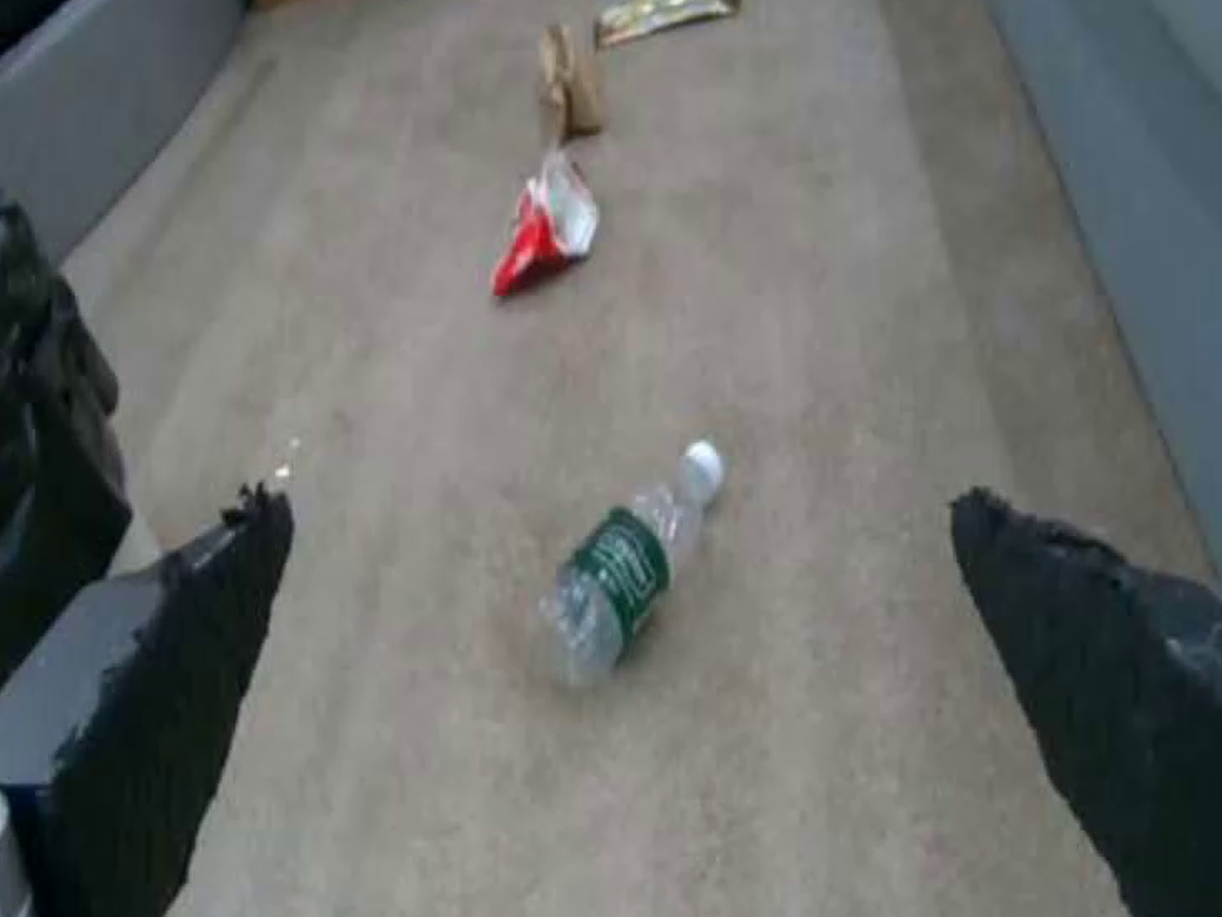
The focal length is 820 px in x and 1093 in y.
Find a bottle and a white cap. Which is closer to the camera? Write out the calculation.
Bottle: pixel (608, 587), depth ~ 53.2 cm
White cap: pixel (703, 461), depth ~ 61.0 cm
Comparison: 53.2 < 61.0
Answer: bottle
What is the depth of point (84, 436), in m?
0.518
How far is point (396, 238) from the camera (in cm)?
96.7
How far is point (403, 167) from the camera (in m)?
1.070
